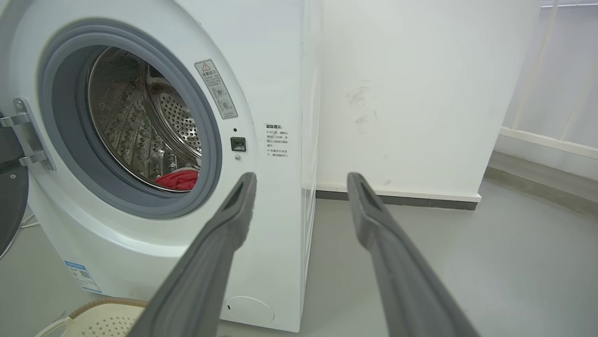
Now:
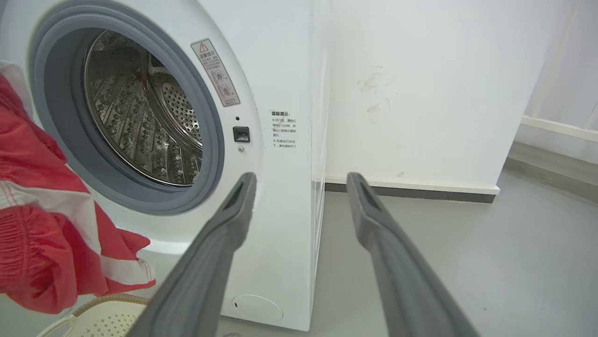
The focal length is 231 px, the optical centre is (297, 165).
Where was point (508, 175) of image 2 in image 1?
[489, 184]
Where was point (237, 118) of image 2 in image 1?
[235, 129]
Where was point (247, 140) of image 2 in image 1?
[244, 149]
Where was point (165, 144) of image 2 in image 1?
[161, 151]
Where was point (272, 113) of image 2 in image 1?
[266, 126]
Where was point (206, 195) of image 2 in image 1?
[202, 201]
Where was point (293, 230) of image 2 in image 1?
[284, 232]
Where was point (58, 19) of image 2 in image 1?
[69, 35]
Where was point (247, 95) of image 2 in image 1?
[244, 110]
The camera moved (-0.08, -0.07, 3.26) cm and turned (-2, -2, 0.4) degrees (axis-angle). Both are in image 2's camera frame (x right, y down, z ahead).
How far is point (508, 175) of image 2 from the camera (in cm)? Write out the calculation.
Same point in image 1: (489, 184)
Lens distortion: too large to triangulate
Depth by eye: about 107.9 cm
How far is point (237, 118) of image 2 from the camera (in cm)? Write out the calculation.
Same point in image 1: (235, 129)
Lens distortion: small
Corrected for the turn = (235, 129) rotated by (2, 2, -0.4) degrees = (243, 121)
Parallax in x = 243 - 237 = 6 px, too small to triangulate
Depth by eye: about 31.1 cm
